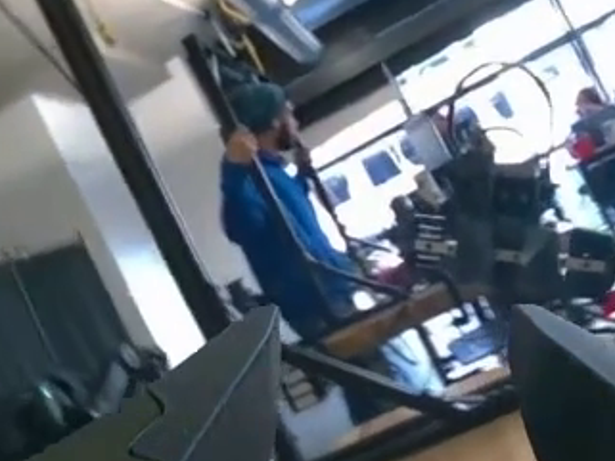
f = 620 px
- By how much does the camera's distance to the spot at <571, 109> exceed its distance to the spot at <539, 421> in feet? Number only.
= 11.3
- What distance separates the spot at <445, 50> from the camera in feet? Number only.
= 12.4
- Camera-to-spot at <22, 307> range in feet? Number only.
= 9.7
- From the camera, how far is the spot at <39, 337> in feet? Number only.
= 9.7
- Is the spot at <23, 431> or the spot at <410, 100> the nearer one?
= spot at <23, 431>
